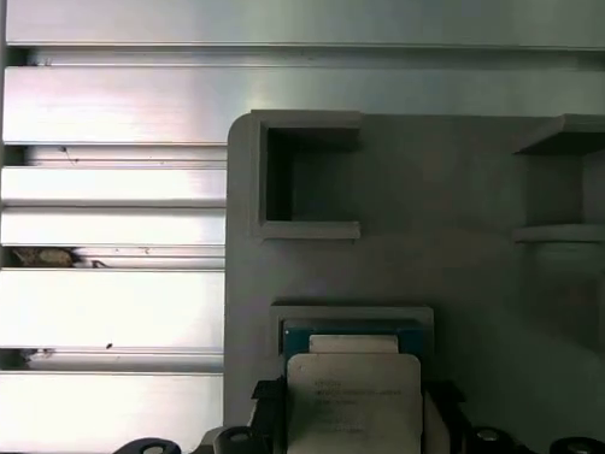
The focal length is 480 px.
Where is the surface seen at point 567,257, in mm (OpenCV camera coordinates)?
(101, 12, 176)

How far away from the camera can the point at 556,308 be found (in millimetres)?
176

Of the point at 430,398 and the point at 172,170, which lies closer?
the point at 430,398

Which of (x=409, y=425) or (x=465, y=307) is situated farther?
(x=465, y=307)

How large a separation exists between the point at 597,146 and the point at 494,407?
0.102m

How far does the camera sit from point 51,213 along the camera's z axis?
0.635ft

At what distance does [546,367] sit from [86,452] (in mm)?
181

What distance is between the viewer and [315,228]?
14.3 cm

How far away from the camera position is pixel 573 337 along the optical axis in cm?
17.6

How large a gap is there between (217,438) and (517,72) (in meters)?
0.168

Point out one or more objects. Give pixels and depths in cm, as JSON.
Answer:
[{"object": "ribbed aluminium table", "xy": [111, 306], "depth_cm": 19.1}, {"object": "grey fixture tray", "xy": [483, 283], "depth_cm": 17.7}, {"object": "cpu", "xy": [353, 417], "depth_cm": 14.5}]

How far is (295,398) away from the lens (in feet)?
0.480

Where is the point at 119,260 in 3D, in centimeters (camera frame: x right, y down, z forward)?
(-7.2, 1.3, 19.3)

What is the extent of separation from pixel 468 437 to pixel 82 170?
167 mm

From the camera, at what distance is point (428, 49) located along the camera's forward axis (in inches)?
7.35

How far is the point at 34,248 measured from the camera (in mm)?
196

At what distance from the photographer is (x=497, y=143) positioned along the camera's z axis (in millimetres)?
177
